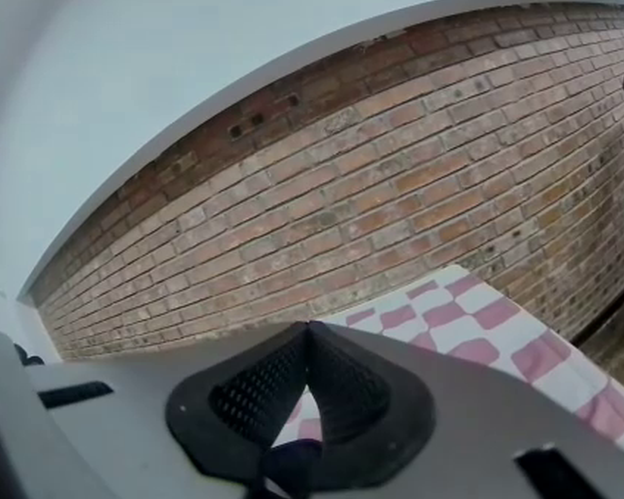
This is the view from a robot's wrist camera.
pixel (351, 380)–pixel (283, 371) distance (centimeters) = 2.8
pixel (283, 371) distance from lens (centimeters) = 8.6
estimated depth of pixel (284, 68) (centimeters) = 44.1
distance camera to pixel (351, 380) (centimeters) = 7.3
